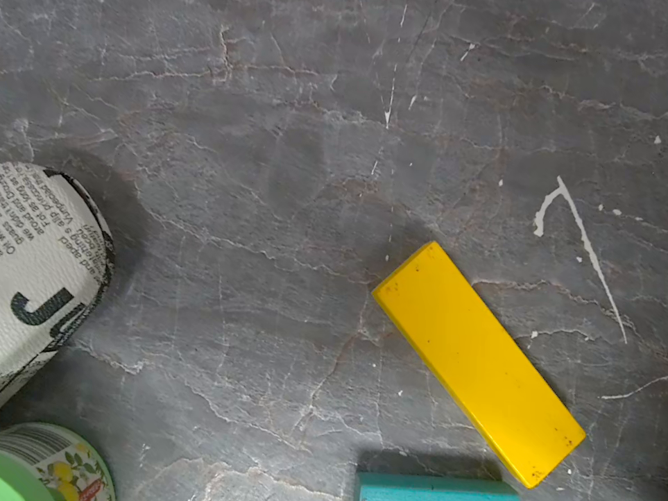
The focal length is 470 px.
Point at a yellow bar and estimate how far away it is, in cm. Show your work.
Position in the image: (429, 300)
Edges: (402, 265), (557, 464)
Size in pixels = sqrt((557 - 402)^2 + (464 - 265)^2) = 252 px
Actual size: about 9.2 cm
Depth = focal length * actual size / size in pixels = 470 * 9.2 / 252 = 17.2 cm
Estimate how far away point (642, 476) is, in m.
0.192
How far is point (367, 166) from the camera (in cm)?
19.3
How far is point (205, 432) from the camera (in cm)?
18.4
